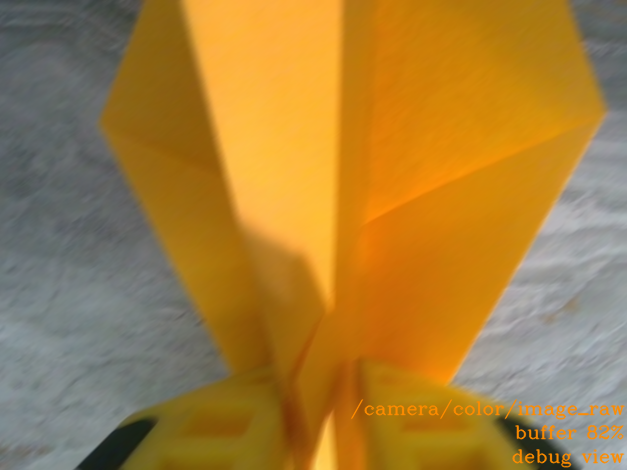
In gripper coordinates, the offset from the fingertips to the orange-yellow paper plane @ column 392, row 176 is 0.016 m to the right, 0.044 m up and 0.022 m forward.
